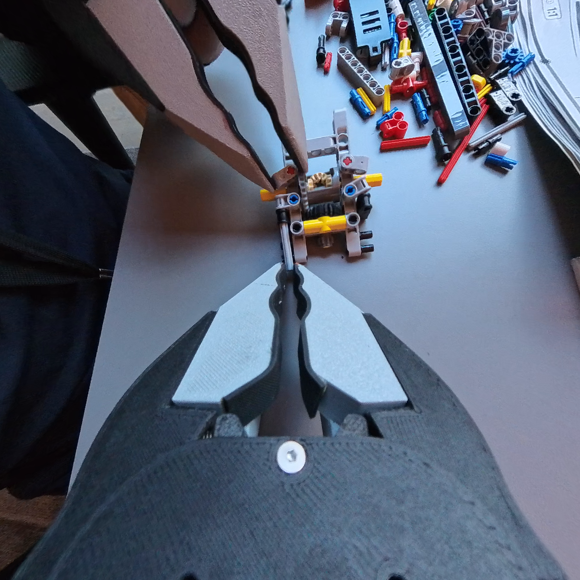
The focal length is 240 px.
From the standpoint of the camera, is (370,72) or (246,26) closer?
(246,26)

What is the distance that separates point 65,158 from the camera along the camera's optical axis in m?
0.185

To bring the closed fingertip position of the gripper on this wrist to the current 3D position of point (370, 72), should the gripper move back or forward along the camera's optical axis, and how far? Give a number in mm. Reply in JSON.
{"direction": "forward", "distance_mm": 31}

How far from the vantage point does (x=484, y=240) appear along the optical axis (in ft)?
0.474

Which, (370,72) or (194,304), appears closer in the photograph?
(194,304)

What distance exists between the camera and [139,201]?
0.611ft

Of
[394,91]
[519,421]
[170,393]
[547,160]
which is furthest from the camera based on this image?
[394,91]

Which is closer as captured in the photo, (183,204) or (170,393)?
(170,393)

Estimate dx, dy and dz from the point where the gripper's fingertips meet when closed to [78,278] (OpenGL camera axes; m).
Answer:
(-0.144, -0.006, -0.014)

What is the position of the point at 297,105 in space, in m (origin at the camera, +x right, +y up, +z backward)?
(0.004, 0.093, -0.122)

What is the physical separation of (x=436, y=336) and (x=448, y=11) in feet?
0.764

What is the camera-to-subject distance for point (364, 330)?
0.287 ft

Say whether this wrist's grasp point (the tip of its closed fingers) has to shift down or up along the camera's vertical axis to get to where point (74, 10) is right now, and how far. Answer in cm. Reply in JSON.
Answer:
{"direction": "up", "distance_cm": 9.9}

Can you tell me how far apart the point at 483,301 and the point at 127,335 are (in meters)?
0.220

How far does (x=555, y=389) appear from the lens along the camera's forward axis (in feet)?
0.402

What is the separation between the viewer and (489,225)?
0.146 metres

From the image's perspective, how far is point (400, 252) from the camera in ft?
0.492

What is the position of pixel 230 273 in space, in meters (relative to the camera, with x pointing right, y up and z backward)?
(-0.040, 0.011, -0.162)

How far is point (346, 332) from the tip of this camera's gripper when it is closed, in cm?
7.5

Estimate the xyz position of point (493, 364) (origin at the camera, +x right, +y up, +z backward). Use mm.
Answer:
(108, -39, -129)

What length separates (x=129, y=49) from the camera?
0.343ft

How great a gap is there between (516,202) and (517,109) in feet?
0.221

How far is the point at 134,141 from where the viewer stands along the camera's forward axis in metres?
1.086

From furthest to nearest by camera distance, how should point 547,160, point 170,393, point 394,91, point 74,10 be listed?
point 394,91, point 547,160, point 74,10, point 170,393

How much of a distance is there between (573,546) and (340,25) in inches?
13.37

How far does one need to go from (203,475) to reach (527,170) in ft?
0.729

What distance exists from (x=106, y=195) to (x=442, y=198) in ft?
0.840
